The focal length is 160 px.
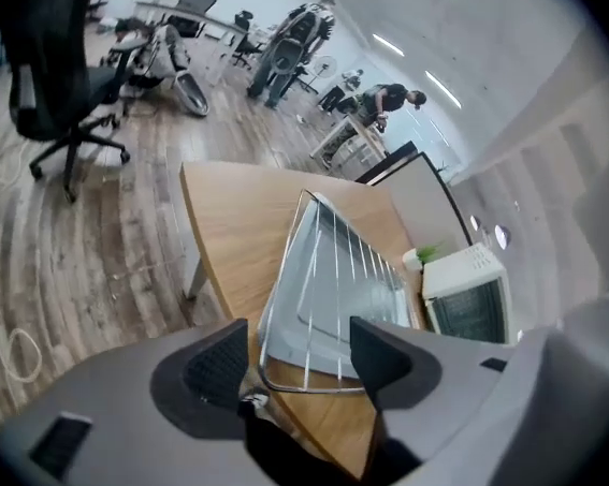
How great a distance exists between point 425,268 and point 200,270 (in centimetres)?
73.6

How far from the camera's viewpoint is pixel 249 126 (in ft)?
4.77

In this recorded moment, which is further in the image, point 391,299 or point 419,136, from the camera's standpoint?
point 419,136

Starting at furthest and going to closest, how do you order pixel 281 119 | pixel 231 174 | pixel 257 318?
pixel 281 119 → pixel 231 174 → pixel 257 318

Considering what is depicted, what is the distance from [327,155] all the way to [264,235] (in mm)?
2263

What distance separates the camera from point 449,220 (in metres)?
0.56

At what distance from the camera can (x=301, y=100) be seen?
2933 millimetres

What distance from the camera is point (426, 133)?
313.6cm

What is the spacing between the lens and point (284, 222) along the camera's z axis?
194mm

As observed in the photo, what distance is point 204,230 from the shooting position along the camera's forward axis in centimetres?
12.7

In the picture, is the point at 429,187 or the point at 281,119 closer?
the point at 429,187

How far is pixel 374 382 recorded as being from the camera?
62 millimetres

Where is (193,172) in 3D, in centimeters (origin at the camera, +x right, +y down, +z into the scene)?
(-11.2, -7.2, 13.8)

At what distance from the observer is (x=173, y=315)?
1.860 feet

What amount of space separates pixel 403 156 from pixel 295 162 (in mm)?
1261

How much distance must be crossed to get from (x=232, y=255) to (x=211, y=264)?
21 mm

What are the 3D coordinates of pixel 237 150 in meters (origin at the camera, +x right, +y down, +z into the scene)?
(-0.566, -0.792, 1.214)

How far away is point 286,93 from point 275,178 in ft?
12.52

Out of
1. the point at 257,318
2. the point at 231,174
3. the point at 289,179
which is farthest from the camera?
the point at 289,179

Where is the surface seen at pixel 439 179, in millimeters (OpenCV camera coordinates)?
(579, -269, 552)

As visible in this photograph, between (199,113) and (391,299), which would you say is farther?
(199,113)

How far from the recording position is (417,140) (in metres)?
3.34

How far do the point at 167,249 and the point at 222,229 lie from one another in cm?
78.8
